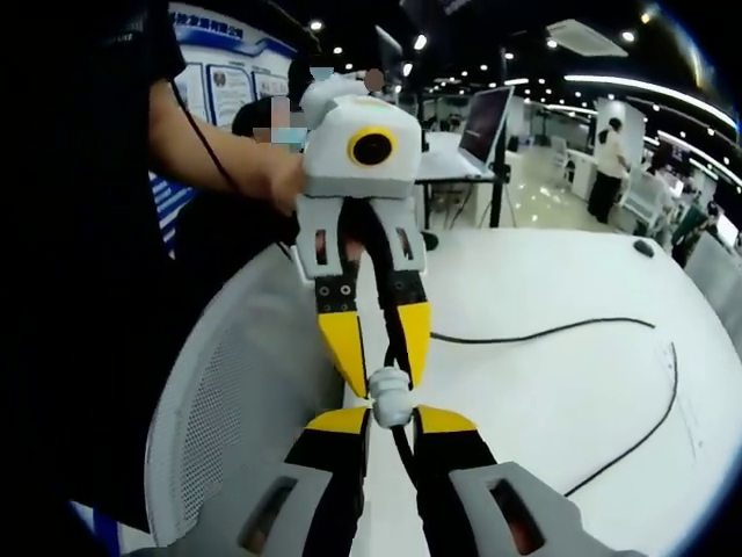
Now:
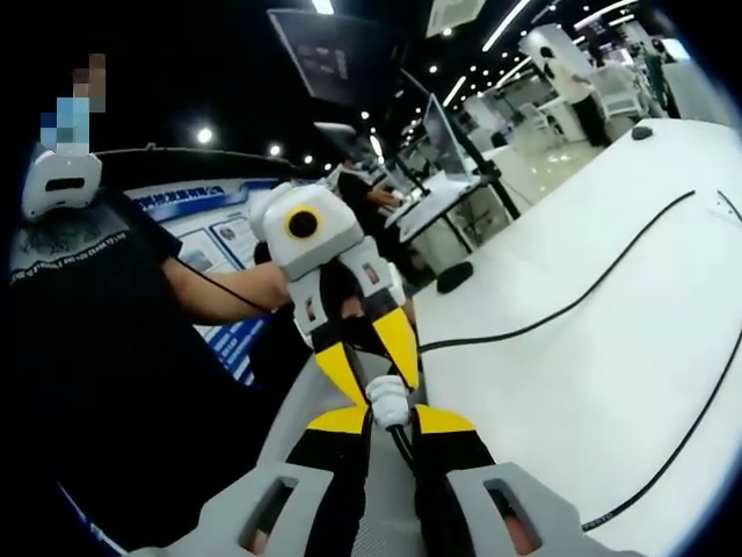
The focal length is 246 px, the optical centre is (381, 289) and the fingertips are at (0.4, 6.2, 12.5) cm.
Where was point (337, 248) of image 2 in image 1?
[380, 192]
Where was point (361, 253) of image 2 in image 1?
[400, 213]
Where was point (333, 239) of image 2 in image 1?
[385, 181]
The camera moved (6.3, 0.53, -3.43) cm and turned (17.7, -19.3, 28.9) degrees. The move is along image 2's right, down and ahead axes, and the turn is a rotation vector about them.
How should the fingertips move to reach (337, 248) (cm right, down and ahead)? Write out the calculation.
In image 1: (380, 192)
Lens distortion: small
Corrected for the turn = (380, 192) rotated by (-17.7, 19.3, -28.9) degrees = (433, 260)
Parallax in x = 433 − 337 = 96 px
Pixels from centre = 433 − 381 = 52 px
Depth = (focal length × move right − pixels from centre × move ahead) / parallax = (246 × 6.3 − 52 × (-3.43)) / 96 = (1549.8 − (-178.36)) / 96 = 1728.16 / 96 = 18.0 cm
Right of the camera = (x − centre x) × depth / focal length = (337 − 381) × 18.0 / 246 = -3.2 cm
Down from the camera = (y − centre y) × depth / focal length = (248 − 289) × 18.0 / 246 = -3.0 cm
From the fingertips = (right, down, depth) − fingertips = (-3.2, -3.0, 18.0) − (0.4, 6.2, 12.5) = (-3.6, -9.2, 5.5) cm
If I closed now, would that point be between the fingertips? no
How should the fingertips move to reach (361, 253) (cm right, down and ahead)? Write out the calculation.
In image 1: (400, 213)
Lens distortion: small
Corrected for the turn = (400, 213) rotated by (-17.7, 19.3, -28.9) degrees = (460, 266)
Parallax in x = 460 − 361 = 99 px
Pixels from centre = 460 − 381 = 79 px
Depth = (focal length × move right − pixels from centre × move ahead) / parallax = (246 × 6.3 − 79 × (-3.43)) / 99 = (1549.8 − (-270.97)) / 99 = 1820.77 / 99 = 18.4 cm
Right of the camera = (x − centre x) × depth / focal length = (361 − 381) × 18.4 / 246 = -1.5 cm
Down from the camera = (y − centre y) × depth / focal length = (253 − 289) × 18.4 / 246 = -2.7 cm
From the fingertips = (right, down, depth) − fingertips = (-1.5, -2.7, 18.4) − (0.4, 6.2, 12.5) = (-1.9, -8.9, 5.9) cm
If I closed now, would that point be between the fingertips? no
